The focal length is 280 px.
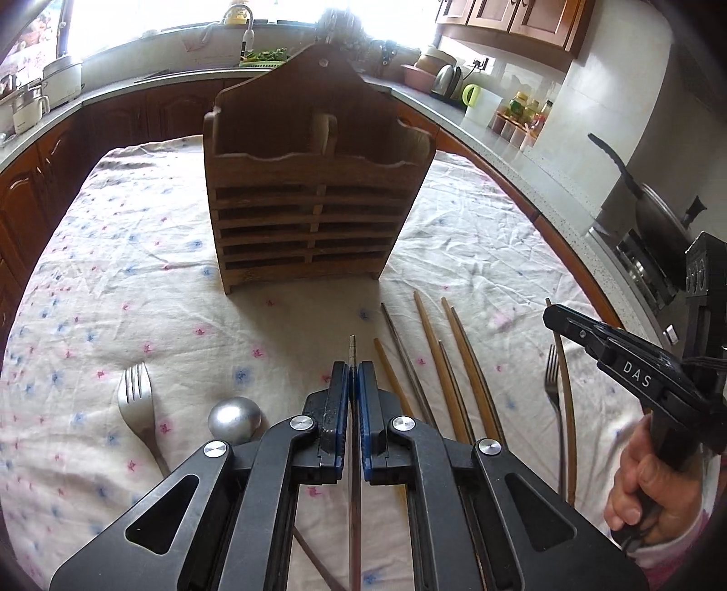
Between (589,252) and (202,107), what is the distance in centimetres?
133.7

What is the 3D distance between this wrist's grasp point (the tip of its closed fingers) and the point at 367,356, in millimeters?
77

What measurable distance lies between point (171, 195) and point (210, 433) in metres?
0.275

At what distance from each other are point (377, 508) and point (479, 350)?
16.1 centimetres

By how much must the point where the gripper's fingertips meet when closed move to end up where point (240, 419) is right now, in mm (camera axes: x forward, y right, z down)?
(19, -66, 39)

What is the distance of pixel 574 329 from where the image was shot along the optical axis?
14.7 cm

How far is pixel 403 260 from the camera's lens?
286 millimetres

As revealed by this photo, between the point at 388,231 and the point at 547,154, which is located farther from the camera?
the point at 547,154

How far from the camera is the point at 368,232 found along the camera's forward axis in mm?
209

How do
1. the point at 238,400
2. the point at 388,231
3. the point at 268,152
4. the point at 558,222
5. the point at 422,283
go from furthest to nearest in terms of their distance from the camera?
1. the point at 558,222
2. the point at 422,283
3. the point at 388,231
4. the point at 268,152
5. the point at 238,400

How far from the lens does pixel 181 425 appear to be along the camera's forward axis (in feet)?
0.460

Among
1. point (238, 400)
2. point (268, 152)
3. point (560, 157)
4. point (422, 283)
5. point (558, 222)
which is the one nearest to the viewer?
point (238, 400)

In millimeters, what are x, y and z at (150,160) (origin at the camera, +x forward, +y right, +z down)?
(317, -311, -216)

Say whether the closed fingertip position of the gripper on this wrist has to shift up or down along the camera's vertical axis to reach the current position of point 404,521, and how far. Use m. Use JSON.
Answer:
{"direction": "down", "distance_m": 0.106}

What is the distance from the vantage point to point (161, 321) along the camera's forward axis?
0.179m

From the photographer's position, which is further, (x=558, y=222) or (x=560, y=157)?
(x=560, y=157)

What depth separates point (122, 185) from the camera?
0.888 feet

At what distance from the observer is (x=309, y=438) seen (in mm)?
72

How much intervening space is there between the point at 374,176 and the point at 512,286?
9.49 inches

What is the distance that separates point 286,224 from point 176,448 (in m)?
0.164

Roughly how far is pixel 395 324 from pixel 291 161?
0.150 meters

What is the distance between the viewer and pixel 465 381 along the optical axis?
0.688ft

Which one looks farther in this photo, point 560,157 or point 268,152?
point 560,157

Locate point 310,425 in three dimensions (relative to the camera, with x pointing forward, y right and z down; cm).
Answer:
(7.4, -1.1, 3.6)

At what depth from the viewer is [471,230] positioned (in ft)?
1.187

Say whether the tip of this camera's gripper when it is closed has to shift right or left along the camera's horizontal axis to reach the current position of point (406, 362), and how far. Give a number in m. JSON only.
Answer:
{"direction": "right", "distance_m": 0.044}

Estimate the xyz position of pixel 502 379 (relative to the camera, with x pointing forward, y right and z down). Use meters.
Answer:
(0.219, 0.137, 0.073)
